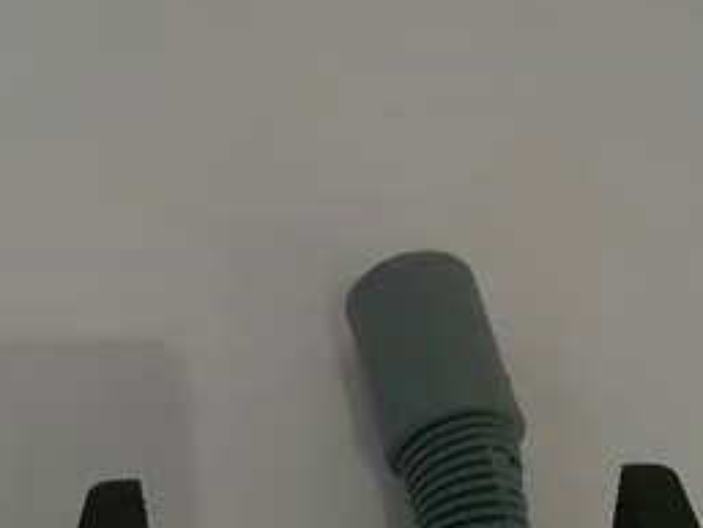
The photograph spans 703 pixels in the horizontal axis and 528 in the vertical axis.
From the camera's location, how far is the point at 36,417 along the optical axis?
209 millimetres

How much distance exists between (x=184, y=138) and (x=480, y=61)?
77 mm

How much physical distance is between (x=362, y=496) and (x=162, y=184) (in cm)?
8.6

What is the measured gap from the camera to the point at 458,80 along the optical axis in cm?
27.1

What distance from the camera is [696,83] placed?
27.8 cm

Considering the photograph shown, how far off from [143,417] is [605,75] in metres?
0.15

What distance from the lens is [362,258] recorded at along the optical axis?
0.780 feet

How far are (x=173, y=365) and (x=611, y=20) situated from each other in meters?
0.15

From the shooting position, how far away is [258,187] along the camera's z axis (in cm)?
24.6

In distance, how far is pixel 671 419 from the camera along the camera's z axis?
22.2 cm

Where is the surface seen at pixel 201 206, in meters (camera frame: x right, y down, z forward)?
(-0.033, -0.012, 0.242)

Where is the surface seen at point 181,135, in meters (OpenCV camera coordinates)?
(-0.039, -0.029, 0.253)

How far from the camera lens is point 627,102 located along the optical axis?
272 millimetres

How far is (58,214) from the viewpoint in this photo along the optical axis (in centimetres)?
23.7

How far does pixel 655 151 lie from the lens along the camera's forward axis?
264 mm

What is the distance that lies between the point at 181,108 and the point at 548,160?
8.7 cm

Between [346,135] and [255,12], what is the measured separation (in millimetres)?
45

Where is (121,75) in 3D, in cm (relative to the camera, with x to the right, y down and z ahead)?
(-5.5, -4.4, 26.1)
